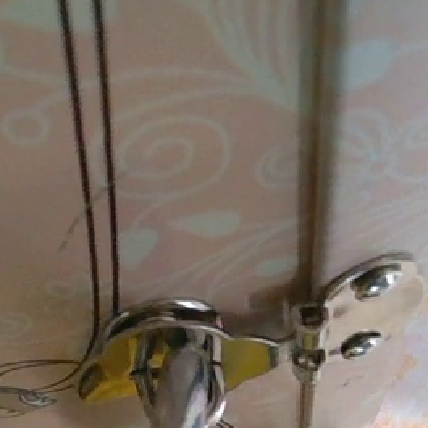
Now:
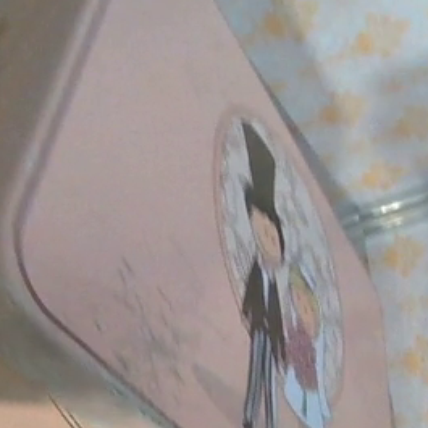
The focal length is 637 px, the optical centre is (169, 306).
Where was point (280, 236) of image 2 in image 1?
hidden
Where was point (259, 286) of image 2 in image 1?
hidden
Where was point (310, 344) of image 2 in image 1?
hidden
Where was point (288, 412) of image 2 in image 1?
hidden
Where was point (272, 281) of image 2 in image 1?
hidden
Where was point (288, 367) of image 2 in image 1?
hidden
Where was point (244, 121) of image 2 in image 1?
out of view
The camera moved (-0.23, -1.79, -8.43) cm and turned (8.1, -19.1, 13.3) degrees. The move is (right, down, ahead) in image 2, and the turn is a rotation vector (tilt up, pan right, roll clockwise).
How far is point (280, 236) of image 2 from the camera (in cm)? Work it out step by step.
Same point in image 1: hidden, so can't triangulate
Estimated depth ≈ 23.5 cm
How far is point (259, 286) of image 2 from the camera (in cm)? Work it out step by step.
Same point in image 1: hidden, so can't triangulate
Estimated depth ≈ 20.6 cm
